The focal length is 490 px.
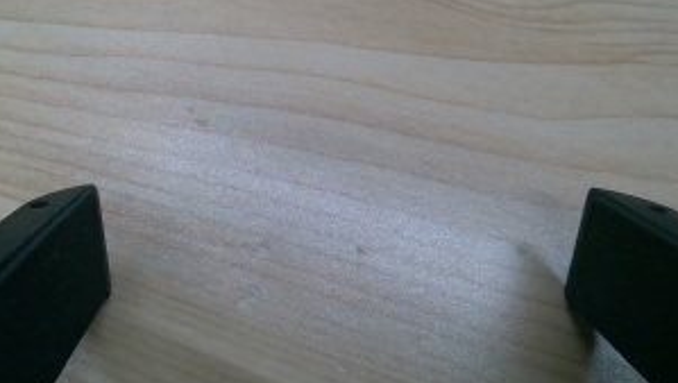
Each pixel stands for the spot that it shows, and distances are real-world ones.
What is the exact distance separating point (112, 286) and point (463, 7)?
109mm

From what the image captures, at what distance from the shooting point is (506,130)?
0.380 feet

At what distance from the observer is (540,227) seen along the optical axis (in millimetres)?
106

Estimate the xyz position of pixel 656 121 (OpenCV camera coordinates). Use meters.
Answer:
(0.073, -0.016, 0.121)

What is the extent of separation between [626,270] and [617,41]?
76 millimetres

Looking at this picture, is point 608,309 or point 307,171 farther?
point 307,171

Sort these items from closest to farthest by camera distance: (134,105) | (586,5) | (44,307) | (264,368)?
(44,307)
(264,368)
(134,105)
(586,5)

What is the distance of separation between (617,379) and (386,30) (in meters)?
0.091

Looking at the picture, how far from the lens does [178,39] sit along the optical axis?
0.395 feet

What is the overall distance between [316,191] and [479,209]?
3.5 centimetres

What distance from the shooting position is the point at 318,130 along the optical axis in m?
0.112

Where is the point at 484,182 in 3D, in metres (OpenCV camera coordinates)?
(0.031, -0.002, 0.110)

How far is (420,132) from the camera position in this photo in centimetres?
11.4

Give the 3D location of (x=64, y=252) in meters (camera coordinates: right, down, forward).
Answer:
(-0.040, 0.009, 0.069)

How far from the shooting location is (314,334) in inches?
3.66

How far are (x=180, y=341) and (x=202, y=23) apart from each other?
0.078 meters

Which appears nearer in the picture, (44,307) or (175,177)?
(44,307)

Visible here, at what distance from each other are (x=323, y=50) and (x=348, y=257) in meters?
0.053

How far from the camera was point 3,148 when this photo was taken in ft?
0.341

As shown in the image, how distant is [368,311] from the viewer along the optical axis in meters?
0.096

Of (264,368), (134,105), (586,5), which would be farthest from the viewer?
(586,5)

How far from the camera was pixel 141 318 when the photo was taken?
91 mm

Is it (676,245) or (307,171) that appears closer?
(676,245)
